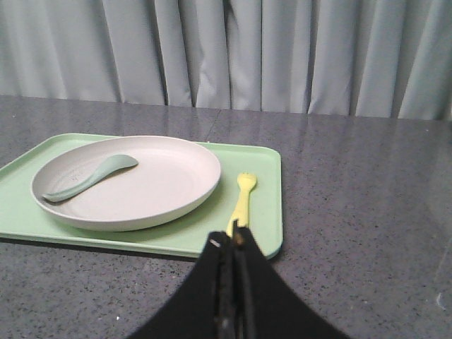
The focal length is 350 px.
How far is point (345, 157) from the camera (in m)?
0.55
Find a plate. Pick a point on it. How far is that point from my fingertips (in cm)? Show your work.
Where the fingertips would meet: pixel (232, 256), depth ≈ 11.7 cm
Plate: pixel (176, 174), depth ≈ 47.9 cm
Forward = object depth − fingertip depth = 47.9 − 11.7 = 36.2 cm
Right of the fingertips ≈ -6.8 cm
Down from the fingertips ≈ -1.3 cm
Straight-line distance = √(forward² + right² + down²) = √(36.2² + (-6.8)² + (-1.3)²) = 36.9 cm
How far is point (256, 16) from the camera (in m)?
0.69
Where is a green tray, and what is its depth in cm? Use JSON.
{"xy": [182, 236], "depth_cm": 36.2}
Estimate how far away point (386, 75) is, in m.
0.70
